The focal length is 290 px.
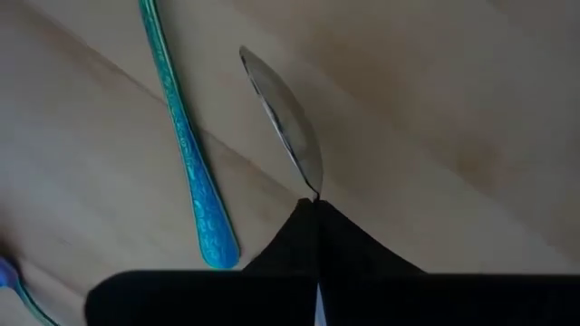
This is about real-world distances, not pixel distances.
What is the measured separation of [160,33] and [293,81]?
54 millimetres

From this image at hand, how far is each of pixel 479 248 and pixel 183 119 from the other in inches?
5.26

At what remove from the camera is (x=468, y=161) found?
0.110 metres

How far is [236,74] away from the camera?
0.378 feet

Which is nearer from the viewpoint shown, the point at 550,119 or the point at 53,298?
the point at 550,119

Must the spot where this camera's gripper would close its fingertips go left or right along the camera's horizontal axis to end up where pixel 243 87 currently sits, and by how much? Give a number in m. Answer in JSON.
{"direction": "left", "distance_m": 0.029}

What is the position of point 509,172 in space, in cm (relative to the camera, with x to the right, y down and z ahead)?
(8.2, 0.2, 10.9)

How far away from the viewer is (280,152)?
12.2 centimetres

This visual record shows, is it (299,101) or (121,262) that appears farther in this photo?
(121,262)

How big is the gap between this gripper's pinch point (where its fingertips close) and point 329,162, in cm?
2.4

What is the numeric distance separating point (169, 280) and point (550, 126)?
12.8 centimetres

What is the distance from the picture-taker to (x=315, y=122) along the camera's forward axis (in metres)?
0.116

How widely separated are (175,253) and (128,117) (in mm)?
70

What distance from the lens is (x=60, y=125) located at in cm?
13.7

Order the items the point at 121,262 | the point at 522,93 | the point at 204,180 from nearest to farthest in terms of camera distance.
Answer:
the point at 522,93, the point at 204,180, the point at 121,262

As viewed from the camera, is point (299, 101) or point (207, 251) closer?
point (299, 101)

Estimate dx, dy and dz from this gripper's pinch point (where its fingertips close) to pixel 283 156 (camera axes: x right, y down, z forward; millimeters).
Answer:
(-14, -23, 13)

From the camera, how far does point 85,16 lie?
118mm

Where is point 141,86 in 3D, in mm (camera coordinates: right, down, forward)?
(-64, -34, 124)

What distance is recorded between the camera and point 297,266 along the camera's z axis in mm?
60

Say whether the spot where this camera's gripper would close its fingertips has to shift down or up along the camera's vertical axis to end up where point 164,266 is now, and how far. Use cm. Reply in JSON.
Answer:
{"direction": "down", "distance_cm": 3.4}

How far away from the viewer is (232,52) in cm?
11.3

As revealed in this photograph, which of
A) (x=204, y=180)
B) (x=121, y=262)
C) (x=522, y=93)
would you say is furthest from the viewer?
(x=121, y=262)

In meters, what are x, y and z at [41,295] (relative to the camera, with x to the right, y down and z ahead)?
(-0.153, 0.079, 0.177)

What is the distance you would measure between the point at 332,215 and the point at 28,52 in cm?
14.8

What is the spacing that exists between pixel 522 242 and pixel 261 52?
0.418ft

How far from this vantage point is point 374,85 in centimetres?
10.8
